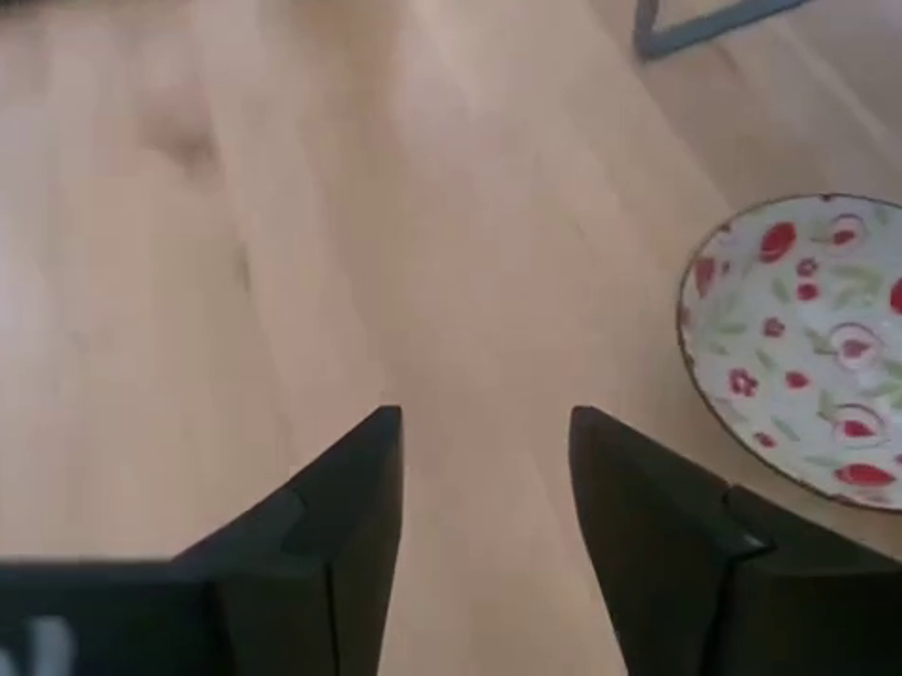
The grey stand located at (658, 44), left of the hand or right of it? right
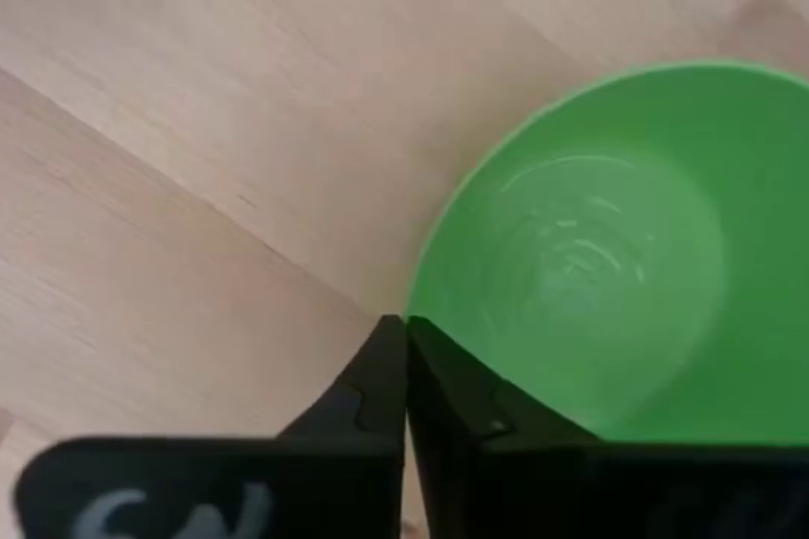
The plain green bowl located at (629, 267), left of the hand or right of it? right
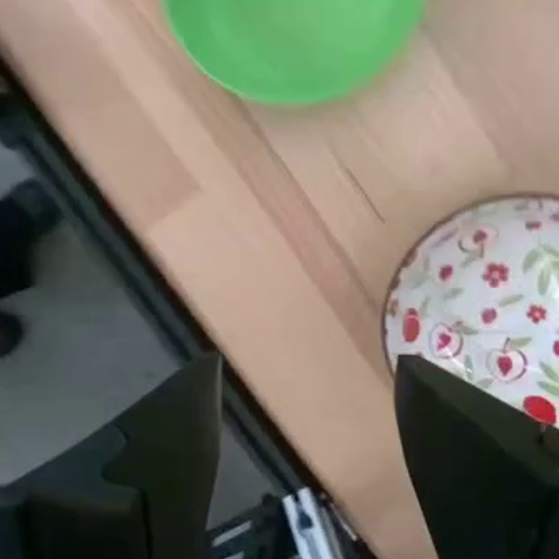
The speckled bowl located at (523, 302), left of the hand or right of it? right
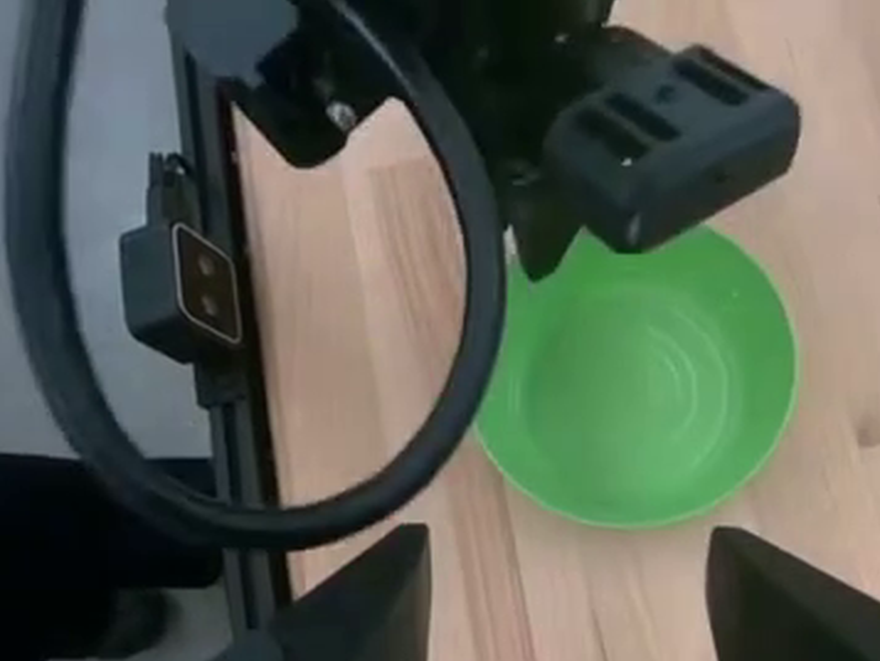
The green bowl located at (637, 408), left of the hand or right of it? right
